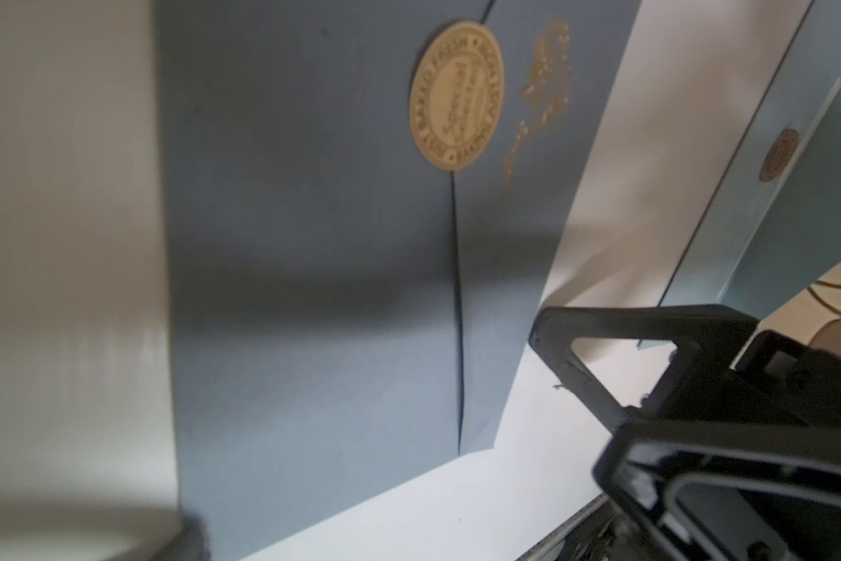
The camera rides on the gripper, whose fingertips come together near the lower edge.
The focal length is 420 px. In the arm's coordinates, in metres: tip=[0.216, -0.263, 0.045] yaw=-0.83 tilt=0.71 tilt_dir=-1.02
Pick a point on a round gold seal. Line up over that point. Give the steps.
Round gold seal: at (456, 99)
Spot straight below the gripper: (332, 453)
Gap right in the picture ≈ 0.039 m
Gap up in the picture ≈ 0.081 m
Picture right, in the arm's axes = (cos(yaw), sin(yaw)) = (cos(-0.83), sin(-0.83)) = (0.675, -0.738)
Picture up, in the arm's axes = (-sin(yaw), cos(yaw)) = (0.738, 0.675)
Move = gap right × picture right + gap up × picture up = 0.039 × (0.675, -0.738) + 0.081 × (0.738, 0.675) = (0.086, 0.026) m
New position = tip + move = (0.216, -0.263) + (0.086, 0.026) = (0.302, -0.237) m
Length of the move = √(0.086² + 0.026²) = 0.090 m
Lined up before moving (within 0.02 m)? 0.090 ≥ 0.02, so no
